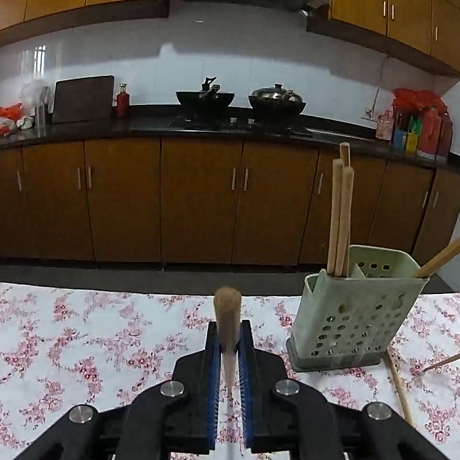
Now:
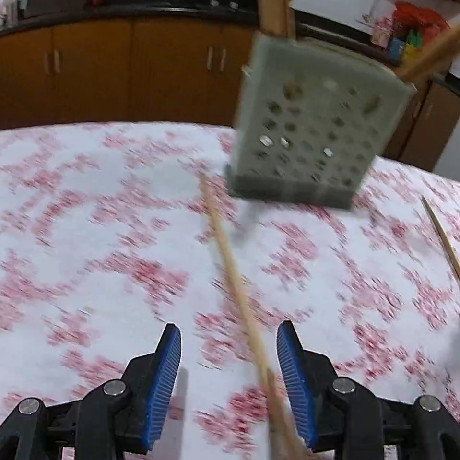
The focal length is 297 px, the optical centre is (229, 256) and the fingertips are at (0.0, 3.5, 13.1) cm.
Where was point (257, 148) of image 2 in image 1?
[317, 342]
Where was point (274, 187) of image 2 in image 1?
[326, 361]
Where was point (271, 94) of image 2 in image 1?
[330, 312]
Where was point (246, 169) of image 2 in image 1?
[308, 354]
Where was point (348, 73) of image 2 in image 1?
[381, 287]
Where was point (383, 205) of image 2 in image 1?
[404, 348]
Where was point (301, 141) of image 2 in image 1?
[347, 333]
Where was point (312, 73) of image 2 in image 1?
[358, 294]
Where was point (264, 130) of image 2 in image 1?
[322, 332]
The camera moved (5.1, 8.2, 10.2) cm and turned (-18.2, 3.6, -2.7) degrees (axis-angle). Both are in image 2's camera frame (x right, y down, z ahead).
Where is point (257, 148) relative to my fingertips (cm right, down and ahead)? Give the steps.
Match in image 1: (317, 342)
Lens distortion: too large to triangulate
Depth: about 22.3 cm
Right of the camera: about 2.2 cm
Down from the camera: about -8.5 cm
Offset = (right, down, depth) - fingertips = (2.2, -8.5, 22.3) - (0.0, 3.5, 13.1) = (2.2, -12.0, 9.2) cm
Between the fingers? no
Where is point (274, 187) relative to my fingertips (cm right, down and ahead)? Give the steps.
Match in image 1: (326, 361)
Lens distortion: too large to triangulate
Depth: about 25.2 cm
Right of the camera: about 3.9 cm
Down from the camera: about -6.0 cm
Offset = (right, down, depth) - fingertips = (3.9, -6.0, 25.2) - (0.0, 3.5, 13.1) = (3.9, -9.5, 12.1) cm
Between the fingers? no
